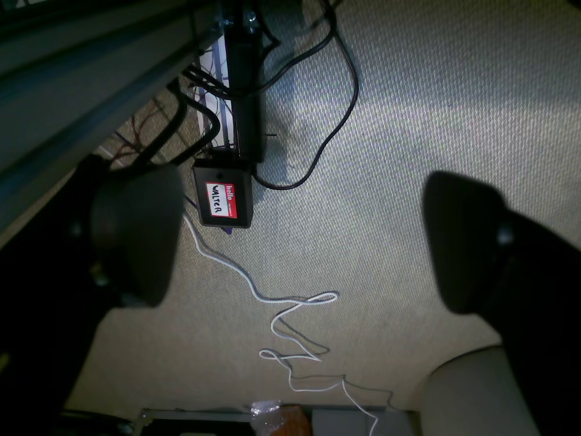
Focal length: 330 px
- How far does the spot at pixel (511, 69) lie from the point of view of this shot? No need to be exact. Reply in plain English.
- 203 millimeters or so.
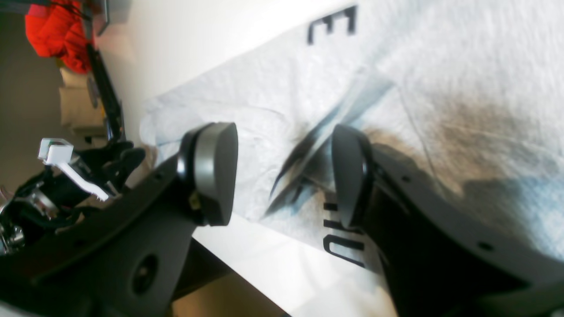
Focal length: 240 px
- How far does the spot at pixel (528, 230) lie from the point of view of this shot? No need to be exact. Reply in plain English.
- 114 millimeters or so.
